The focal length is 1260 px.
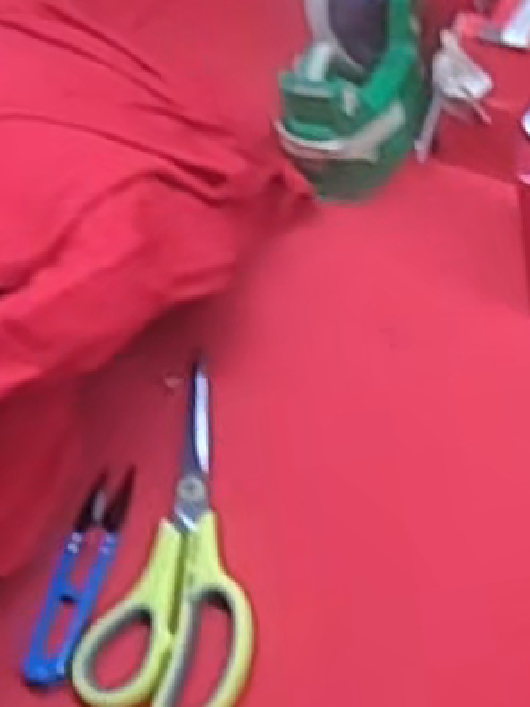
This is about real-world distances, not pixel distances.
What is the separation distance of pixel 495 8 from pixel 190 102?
179 mm

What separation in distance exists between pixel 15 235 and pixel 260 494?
16.3 cm

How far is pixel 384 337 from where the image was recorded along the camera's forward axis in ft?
2.082

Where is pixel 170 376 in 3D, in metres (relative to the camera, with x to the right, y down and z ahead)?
(-0.046, 0.011, 0.642)

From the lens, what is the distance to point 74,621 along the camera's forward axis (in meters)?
0.574

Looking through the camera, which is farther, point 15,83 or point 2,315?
point 15,83

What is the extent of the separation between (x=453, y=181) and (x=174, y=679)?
0.296 meters

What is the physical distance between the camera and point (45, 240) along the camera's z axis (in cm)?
57.7

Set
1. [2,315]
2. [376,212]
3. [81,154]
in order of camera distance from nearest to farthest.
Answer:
[2,315]
[81,154]
[376,212]

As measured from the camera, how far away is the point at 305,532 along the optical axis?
589mm

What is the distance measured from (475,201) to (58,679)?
1.015 feet

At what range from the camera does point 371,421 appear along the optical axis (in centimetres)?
61.3

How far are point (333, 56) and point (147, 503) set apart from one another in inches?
10.30

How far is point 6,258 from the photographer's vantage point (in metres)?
0.569

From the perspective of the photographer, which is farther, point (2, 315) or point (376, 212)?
point (376, 212)

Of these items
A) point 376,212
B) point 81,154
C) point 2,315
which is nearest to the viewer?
point 2,315

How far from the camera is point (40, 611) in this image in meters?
0.576

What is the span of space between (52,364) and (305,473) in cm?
13.1

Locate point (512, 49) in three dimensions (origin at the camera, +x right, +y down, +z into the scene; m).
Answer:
(0.125, -0.153, 0.616)

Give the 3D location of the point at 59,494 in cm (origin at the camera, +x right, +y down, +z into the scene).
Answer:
(-9.1, 6.2, 59.5)

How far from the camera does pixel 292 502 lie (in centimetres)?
59.6

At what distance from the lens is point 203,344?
647 mm

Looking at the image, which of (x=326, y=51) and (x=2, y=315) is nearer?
(x=2, y=315)
